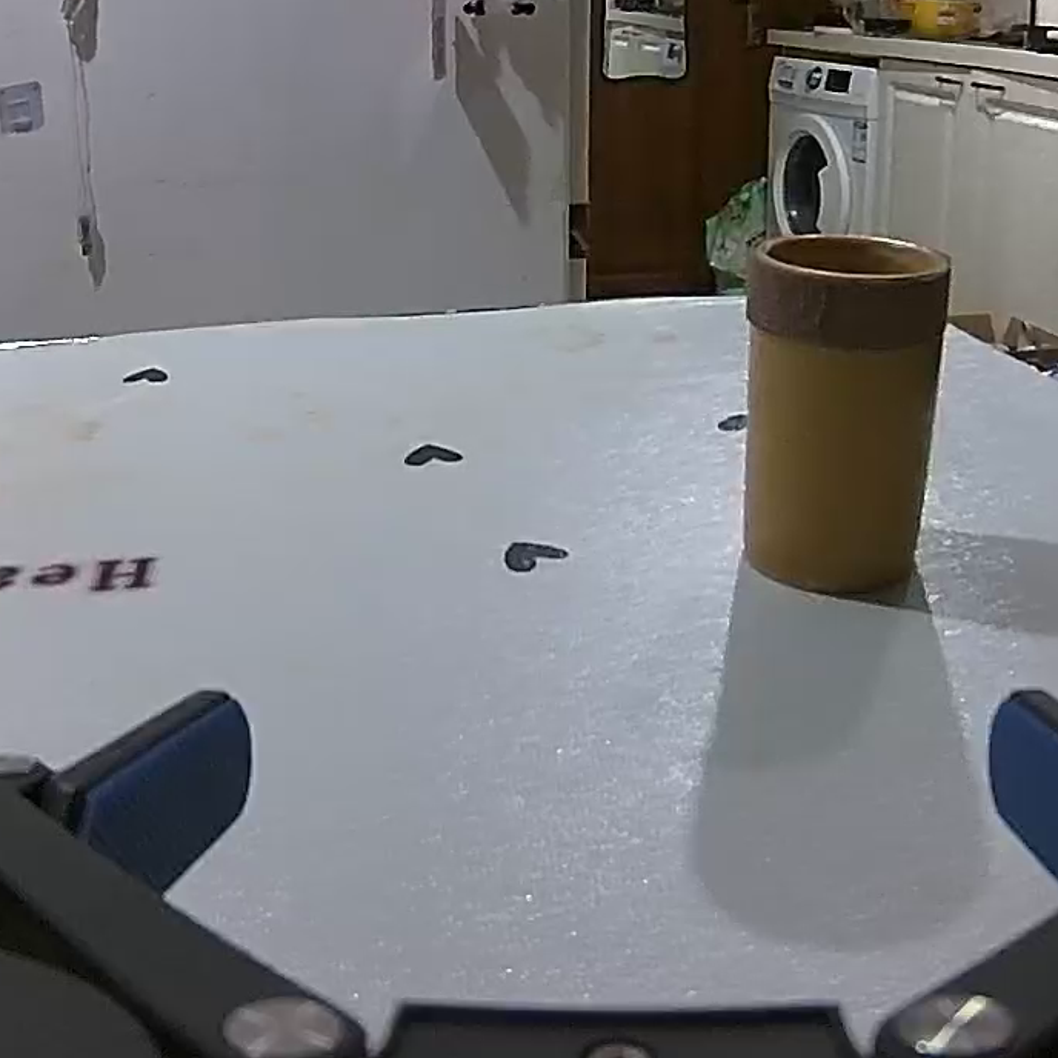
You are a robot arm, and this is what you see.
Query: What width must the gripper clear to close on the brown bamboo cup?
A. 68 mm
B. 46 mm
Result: A
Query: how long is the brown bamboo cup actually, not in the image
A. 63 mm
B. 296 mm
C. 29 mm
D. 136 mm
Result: D
